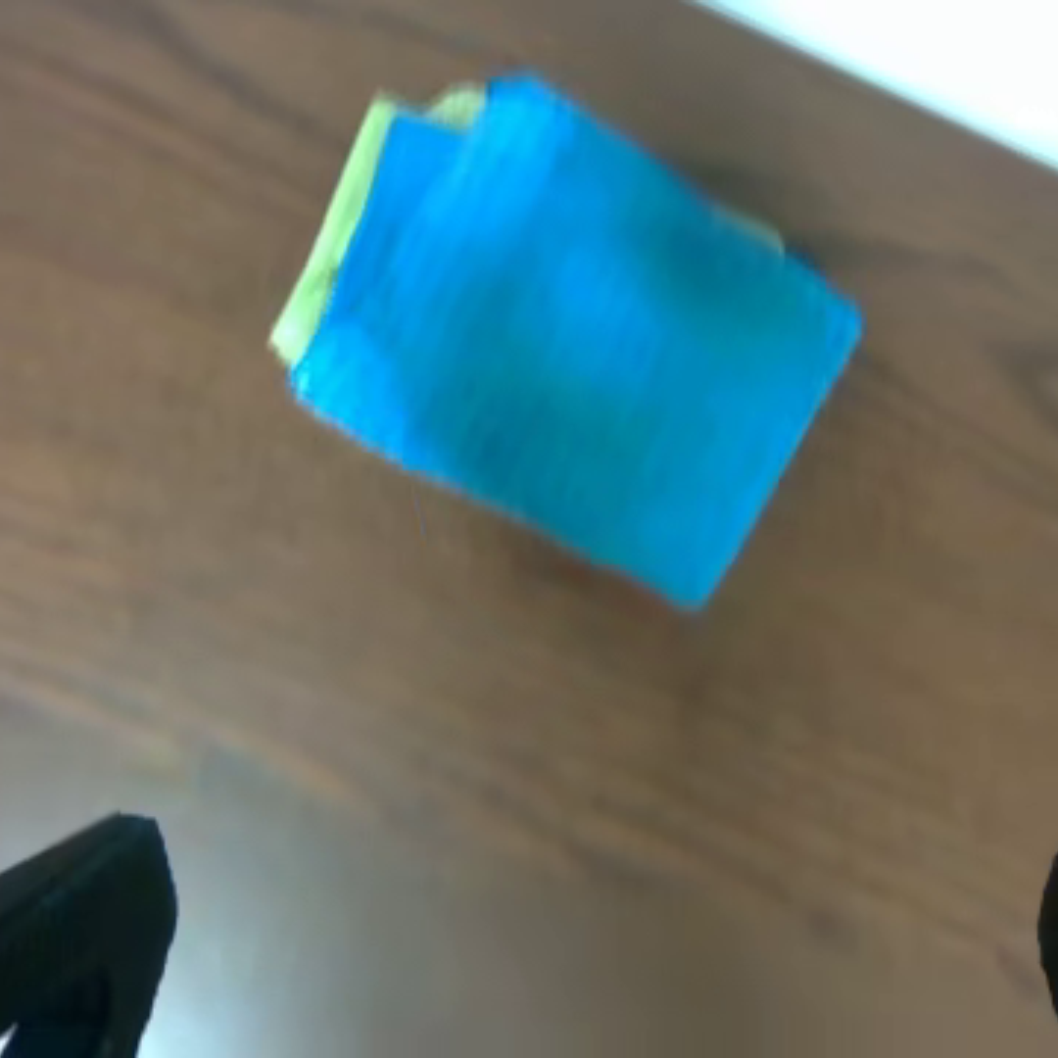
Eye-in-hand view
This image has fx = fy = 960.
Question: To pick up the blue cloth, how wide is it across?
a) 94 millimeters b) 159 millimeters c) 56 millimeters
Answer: b

